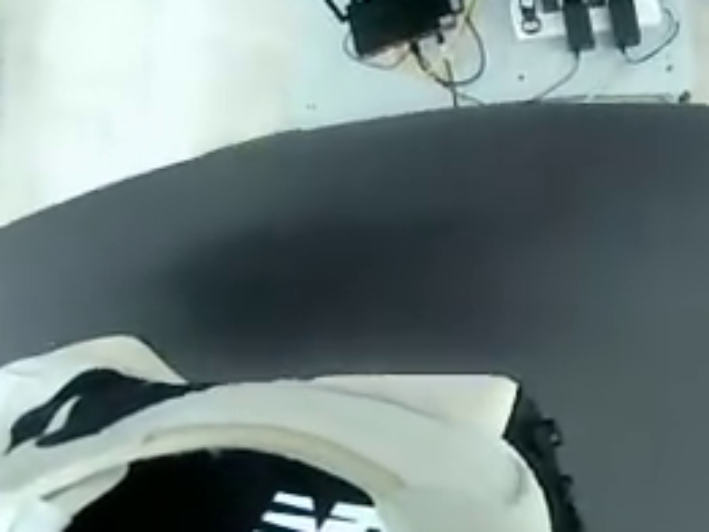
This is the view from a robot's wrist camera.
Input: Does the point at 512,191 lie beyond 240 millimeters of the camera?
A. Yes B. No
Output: A. Yes
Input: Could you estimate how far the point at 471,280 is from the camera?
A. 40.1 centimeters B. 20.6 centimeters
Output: A. 40.1 centimeters
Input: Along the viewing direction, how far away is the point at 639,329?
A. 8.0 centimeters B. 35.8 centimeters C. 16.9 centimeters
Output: B. 35.8 centimeters
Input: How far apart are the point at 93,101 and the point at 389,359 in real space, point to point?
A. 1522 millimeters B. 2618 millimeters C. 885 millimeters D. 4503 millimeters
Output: A. 1522 millimeters
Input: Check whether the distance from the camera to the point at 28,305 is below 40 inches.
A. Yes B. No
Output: A. Yes
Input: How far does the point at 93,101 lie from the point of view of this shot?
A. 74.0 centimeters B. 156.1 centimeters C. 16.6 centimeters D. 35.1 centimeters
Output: B. 156.1 centimeters
